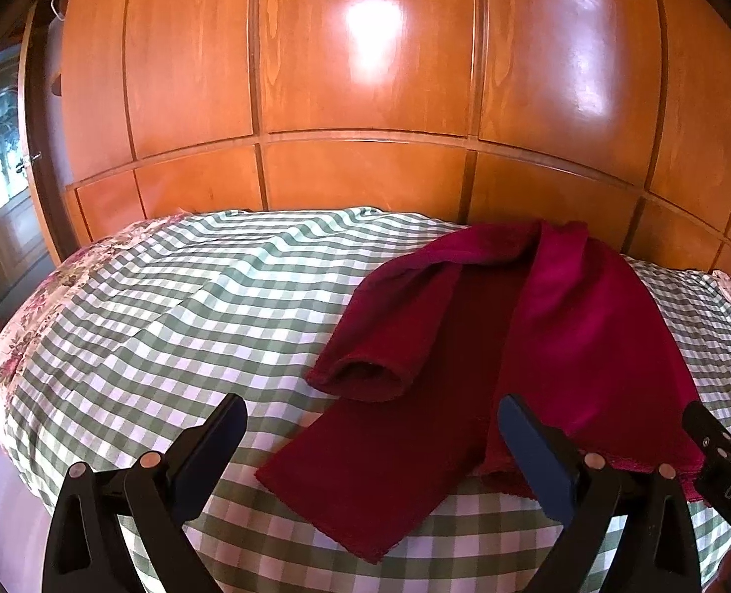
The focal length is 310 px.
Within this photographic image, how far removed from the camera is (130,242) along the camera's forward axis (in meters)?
0.454

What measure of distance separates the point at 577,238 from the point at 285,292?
1.238ft

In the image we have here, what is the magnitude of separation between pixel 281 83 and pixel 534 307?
1.727ft

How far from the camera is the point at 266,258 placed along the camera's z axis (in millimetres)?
373

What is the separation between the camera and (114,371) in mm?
225

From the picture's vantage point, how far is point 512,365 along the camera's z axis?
19.8 cm

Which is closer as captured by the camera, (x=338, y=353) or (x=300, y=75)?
(x=338, y=353)

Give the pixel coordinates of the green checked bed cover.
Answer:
[172, 302]

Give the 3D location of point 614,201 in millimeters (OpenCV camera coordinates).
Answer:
(488, -197, 433)

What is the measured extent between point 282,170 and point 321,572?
59.7 centimetres

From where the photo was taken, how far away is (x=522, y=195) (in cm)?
48.4

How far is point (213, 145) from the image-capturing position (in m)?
0.521

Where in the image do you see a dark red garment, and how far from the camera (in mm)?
[544, 352], 206 mm

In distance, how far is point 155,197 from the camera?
60.9cm

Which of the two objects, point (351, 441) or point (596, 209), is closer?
point (351, 441)

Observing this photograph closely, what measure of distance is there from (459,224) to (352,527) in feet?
1.710

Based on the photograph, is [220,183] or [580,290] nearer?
[580,290]

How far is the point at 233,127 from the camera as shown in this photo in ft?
1.619

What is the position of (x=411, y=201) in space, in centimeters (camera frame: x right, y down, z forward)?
(8.4, -17.5, 53.8)
